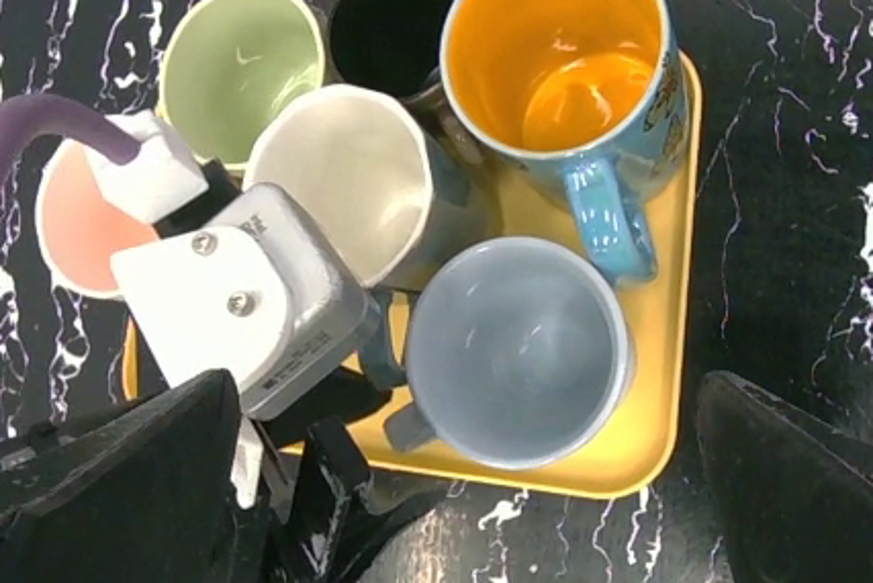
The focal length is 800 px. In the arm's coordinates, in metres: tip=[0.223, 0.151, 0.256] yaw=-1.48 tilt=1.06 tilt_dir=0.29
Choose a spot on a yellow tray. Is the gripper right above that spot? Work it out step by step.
Yellow tray: at (626, 455)
Going straight down, the gripper lands at: (606, 402)
Offset right in the picture ≈ -0.009 m (measured in the arm's xy plane; from this camera angle, the point appears right of the landing spot)
Offset up in the picture ≈ -0.023 m
Picture right, in the arm's axes = (cos(yaw), sin(yaw)) = (cos(-1.48), sin(-1.48)) = (0.091, -0.996)
Picture up, in the arm's axes = (-sin(yaw), cos(yaw)) = (0.996, 0.091)
Move = offset right × picture right + offset up × picture up = -0.009 × (0.091, -0.996) + (-0.023) × (0.996, 0.091) = (-0.024, 0.007) m
Goal = tip + move = (0.223, 0.151) + (-0.024, 0.007) = (0.199, 0.158) m
Length of the move = √((-0.024)² + 0.007²) = 0.025 m
Lined up (within 0.02 m)? 0.025 ≥ 0.02, so no
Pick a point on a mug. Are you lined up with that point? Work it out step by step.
Mug: at (518, 340)
Going straight down, the gripper lands at: (606, 402)
Offset right in the picture ≈ -0.052 m
Offset up in the picture ≈ 0.029 m
Picture right, in the arm's axes = (cos(yaw), sin(yaw)) = (cos(-1.48), sin(-1.48)) = (0.091, -0.996)
Picture up, in the arm's axes = (-sin(yaw), cos(yaw)) = (0.996, 0.091)
Move = offset right × picture right + offset up × picture up = -0.052 × (0.091, -0.996) + 0.029 × (0.996, 0.091) = (0.024, 0.054) m
Goal = tip + move = (0.223, 0.151) + (0.024, 0.054) = (0.247, 0.205) m
Length of the move = √(0.024² + 0.054²) = 0.059 m
Lined up (within 0.02 m)? 0.059 ≥ 0.02, so no
